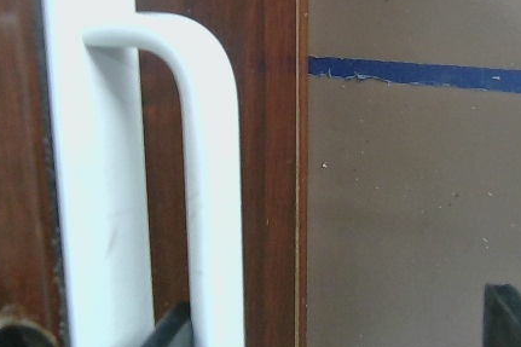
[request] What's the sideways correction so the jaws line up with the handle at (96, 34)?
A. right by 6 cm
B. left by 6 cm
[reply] B
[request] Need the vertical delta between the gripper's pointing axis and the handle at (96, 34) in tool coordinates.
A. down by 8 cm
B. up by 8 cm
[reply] B
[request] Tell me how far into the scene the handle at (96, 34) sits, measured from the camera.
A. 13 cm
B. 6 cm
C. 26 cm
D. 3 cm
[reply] A
